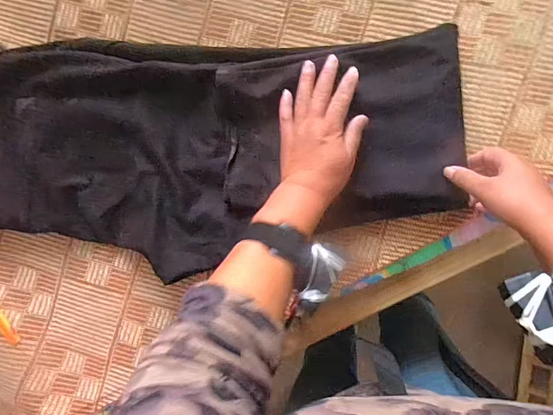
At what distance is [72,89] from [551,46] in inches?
23.42

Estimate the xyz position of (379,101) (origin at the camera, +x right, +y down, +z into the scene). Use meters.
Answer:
(0.128, -0.128, 0.448)

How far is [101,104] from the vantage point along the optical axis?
0.508m

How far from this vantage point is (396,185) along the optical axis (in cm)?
45.7

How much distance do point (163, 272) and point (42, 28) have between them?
37.7 centimetres

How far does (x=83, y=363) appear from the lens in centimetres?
55.4

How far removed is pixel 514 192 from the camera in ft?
1.114

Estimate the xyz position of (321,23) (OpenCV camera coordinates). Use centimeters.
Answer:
(6.0, -23.5, 48.4)

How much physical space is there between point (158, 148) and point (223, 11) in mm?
198

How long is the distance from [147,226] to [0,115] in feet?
0.814

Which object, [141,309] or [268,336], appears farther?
[141,309]

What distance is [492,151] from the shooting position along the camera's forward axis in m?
0.399

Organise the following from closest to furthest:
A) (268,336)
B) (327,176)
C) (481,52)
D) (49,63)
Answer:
(268,336) < (327,176) < (481,52) < (49,63)

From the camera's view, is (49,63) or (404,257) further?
(49,63)

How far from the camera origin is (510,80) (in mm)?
433

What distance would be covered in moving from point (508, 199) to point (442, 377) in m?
0.316

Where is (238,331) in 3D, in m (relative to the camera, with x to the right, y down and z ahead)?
(-0.027, 0.094, 0.278)

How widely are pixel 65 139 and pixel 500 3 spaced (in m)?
0.573

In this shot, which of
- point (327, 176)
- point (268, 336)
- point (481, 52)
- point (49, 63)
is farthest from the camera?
point (49, 63)

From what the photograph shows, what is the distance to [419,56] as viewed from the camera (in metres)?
0.422

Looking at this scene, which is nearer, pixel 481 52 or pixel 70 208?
pixel 481 52

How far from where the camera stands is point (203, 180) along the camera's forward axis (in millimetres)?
494

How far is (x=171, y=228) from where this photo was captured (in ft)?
1.645
